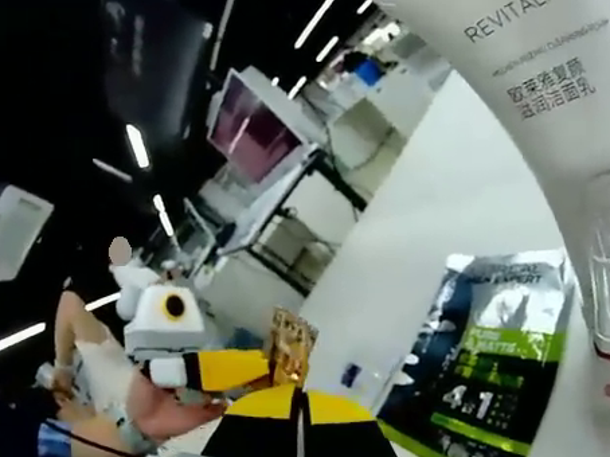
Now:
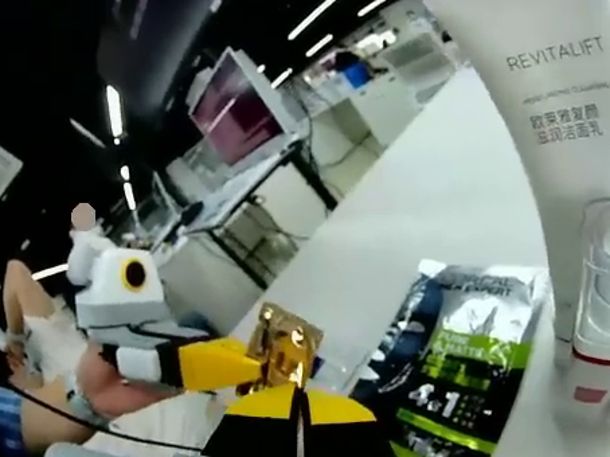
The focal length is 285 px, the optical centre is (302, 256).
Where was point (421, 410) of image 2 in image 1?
[455, 413]
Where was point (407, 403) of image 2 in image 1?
[441, 407]
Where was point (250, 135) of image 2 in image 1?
[270, 150]
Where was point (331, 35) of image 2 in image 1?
[336, 37]
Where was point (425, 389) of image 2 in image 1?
[458, 390]
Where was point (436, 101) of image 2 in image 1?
[445, 87]
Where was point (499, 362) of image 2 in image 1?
[532, 356]
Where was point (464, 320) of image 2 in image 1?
[494, 314]
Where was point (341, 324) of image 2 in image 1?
[374, 329]
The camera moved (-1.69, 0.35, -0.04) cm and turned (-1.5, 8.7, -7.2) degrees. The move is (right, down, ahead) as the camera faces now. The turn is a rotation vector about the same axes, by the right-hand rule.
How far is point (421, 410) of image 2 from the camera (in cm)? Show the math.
Match in image 1: (455, 413)
Lens distortion: too large to triangulate
Depth by eye ≈ 15.2 cm
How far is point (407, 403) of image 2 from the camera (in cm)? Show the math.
Match in image 1: (441, 407)
Lens distortion: too large to triangulate
Depth by eye ≈ 16.3 cm
